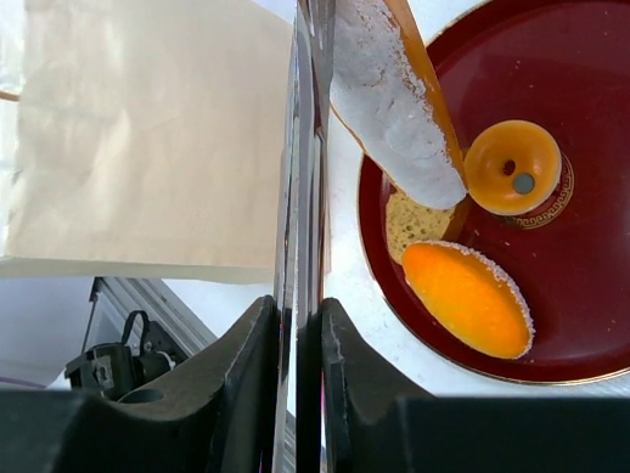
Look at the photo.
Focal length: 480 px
The point at (x=223, y=93) or the dark-red plate located at (x=611, y=89): which one is farther away from the camera? Not visible? Then just say "null".
point at (x=223, y=93)
